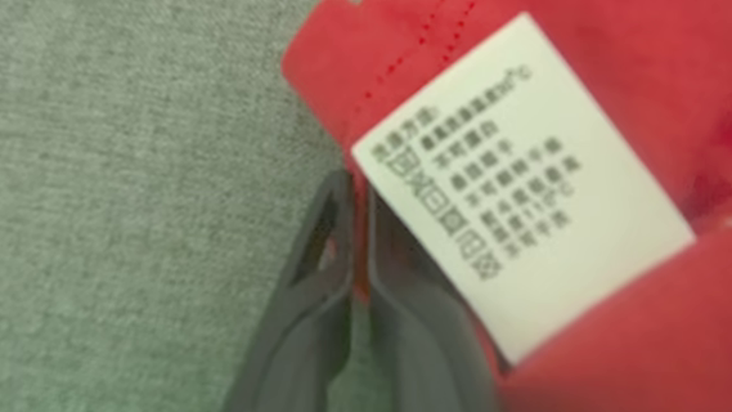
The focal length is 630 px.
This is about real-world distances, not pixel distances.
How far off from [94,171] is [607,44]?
87 millimetres

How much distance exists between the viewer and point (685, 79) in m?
0.10

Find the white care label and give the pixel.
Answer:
(519, 183)

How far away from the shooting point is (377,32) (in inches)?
4.15

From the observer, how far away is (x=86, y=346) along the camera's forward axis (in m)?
0.10

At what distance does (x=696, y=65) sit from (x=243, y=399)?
0.286ft

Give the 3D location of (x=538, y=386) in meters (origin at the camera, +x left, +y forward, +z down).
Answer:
(-0.022, 0.079, 0.023)

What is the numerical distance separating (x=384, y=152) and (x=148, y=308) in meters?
0.04

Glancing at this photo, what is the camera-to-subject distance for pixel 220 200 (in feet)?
0.33

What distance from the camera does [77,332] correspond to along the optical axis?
0.313 feet

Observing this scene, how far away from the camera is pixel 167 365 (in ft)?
0.31

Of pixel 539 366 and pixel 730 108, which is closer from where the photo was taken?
pixel 539 366

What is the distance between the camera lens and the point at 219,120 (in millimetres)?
103

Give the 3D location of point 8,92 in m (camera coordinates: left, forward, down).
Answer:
(0.062, 0.104, -0.020)

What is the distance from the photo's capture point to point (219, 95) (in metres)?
0.10

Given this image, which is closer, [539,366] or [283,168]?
[539,366]

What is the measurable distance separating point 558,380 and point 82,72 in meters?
0.09
